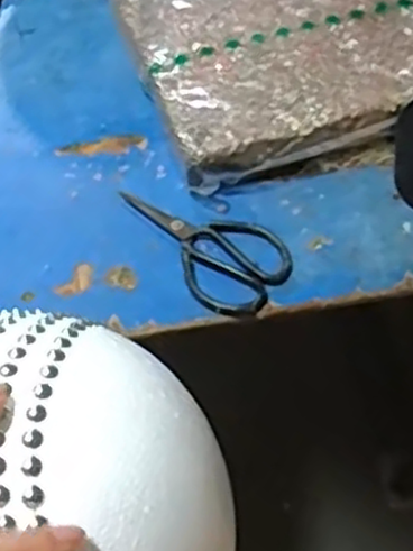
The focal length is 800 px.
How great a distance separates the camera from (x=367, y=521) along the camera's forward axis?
133.7 centimetres

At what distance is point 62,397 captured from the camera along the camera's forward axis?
322 millimetres

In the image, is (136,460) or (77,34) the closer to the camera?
(136,460)

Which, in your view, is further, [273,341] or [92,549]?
[273,341]

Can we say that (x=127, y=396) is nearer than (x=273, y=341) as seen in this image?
Yes

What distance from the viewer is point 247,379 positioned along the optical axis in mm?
1321

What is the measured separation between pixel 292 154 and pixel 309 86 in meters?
0.079

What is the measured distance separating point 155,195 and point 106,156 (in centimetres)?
8.3

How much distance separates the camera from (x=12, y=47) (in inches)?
38.42

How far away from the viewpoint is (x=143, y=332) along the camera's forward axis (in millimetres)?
741

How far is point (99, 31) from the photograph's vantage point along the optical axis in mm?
998

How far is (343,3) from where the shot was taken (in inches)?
36.25

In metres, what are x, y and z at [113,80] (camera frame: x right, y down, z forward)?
(-0.111, -0.234, 0.942)

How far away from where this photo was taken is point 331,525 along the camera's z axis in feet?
4.412

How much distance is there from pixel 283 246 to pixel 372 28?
29.4 centimetres

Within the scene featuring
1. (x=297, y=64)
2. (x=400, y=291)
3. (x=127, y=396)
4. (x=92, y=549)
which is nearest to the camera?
(x=92, y=549)

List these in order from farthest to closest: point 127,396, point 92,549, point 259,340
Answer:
1. point 259,340
2. point 127,396
3. point 92,549

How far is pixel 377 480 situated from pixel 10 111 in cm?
84.3

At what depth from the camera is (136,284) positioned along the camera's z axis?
76.5 centimetres

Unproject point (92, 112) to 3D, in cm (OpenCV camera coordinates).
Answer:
(-13.2, -18.8, 90.9)

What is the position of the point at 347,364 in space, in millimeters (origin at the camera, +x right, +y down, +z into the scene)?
(230, 143, 1333)

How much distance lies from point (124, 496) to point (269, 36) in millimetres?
690

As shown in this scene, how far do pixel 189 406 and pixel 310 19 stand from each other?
2.147 ft
